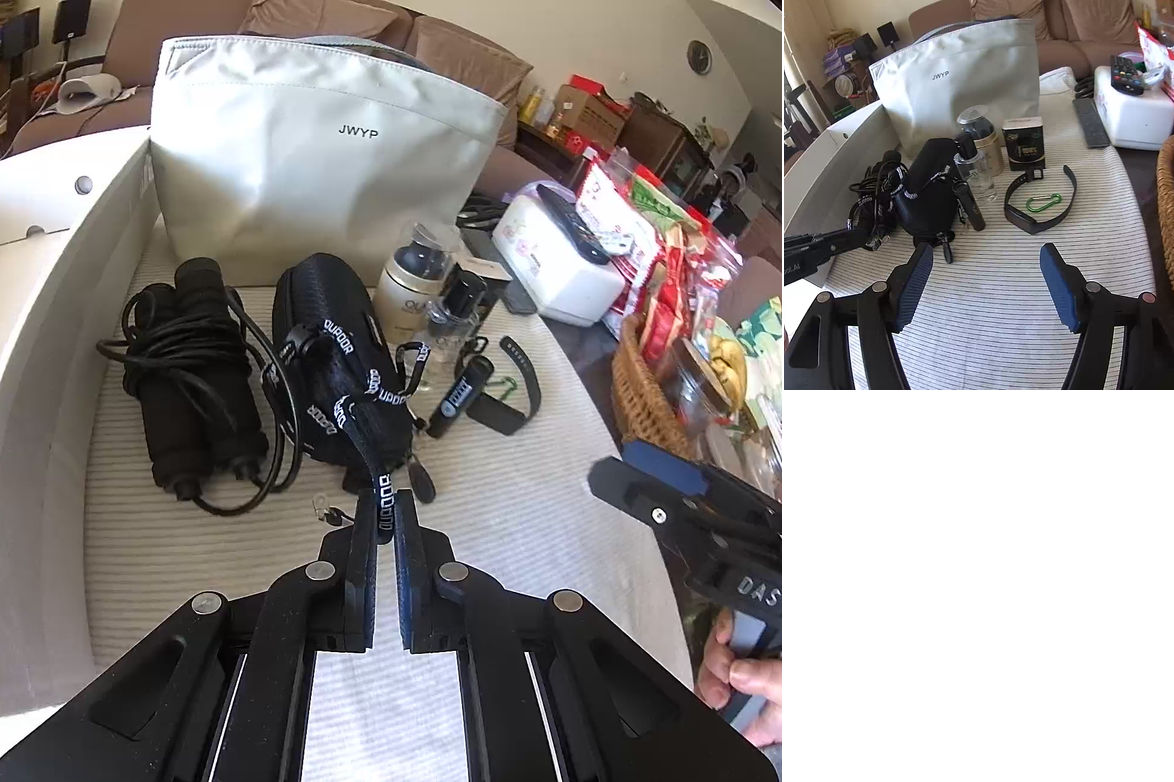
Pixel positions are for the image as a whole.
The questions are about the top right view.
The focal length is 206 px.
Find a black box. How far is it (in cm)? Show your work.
Pixel: (1022, 144)
Opposite edges: (1005, 146), (1043, 141)
Apparent size = √((1043 − 1005)² + (146 − 141)²) = 38 px
Real size ≈ 5.0 cm
Depth = focal length × real size ÷ apparent size = 206 × 5.0 ÷ 38 = 27.1 cm
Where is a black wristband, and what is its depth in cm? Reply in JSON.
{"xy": [1019, 214], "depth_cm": 22.1}
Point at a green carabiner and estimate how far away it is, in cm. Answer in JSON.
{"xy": [1043, 202], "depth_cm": 25.0}
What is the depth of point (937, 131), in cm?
32.7
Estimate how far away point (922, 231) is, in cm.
22.1
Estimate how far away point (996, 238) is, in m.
0.232
